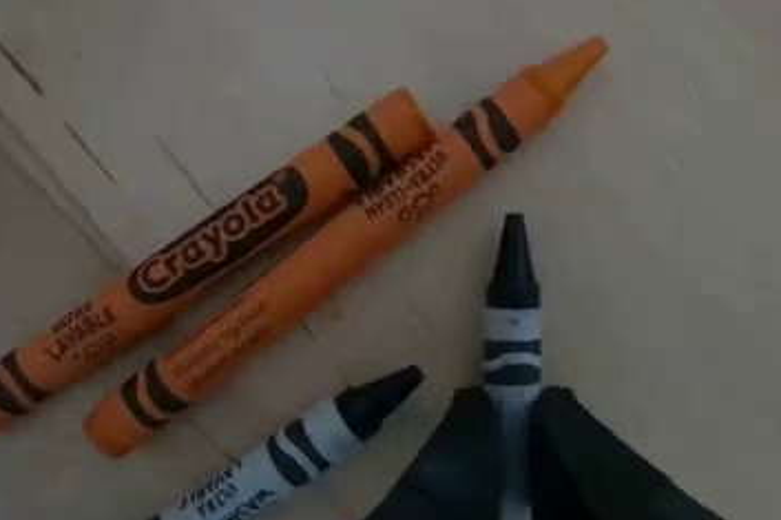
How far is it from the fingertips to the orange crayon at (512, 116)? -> 44 mm
